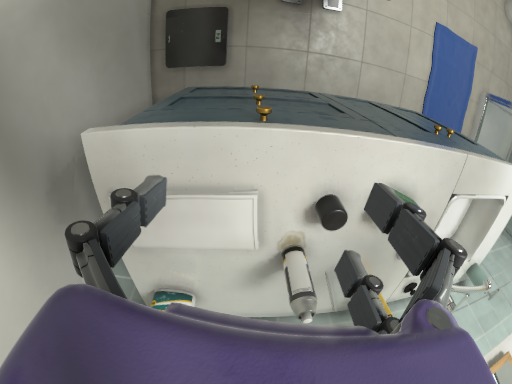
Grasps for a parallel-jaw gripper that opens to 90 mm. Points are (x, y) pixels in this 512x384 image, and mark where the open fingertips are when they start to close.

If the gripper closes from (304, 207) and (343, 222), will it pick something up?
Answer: Yes

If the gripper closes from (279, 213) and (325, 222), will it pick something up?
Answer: No

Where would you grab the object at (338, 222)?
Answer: [[312, 218], [346, 199]]

